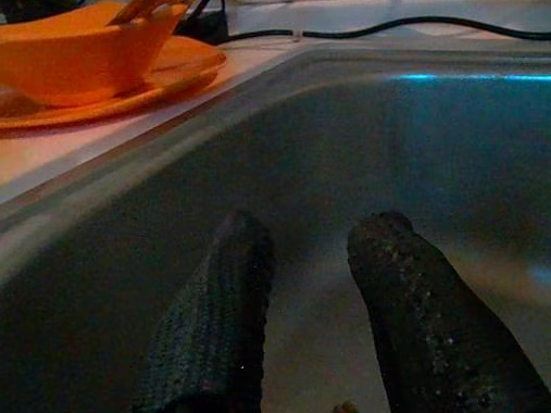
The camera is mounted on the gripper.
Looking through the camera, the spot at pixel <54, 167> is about 239 mm away.
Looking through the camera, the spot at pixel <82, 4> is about 591 mm away.
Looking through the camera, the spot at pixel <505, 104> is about 280 mm away.
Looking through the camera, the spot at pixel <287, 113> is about 305 mm away.
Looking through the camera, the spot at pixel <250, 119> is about 288 mm away.
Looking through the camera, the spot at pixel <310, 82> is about 319 mm away.
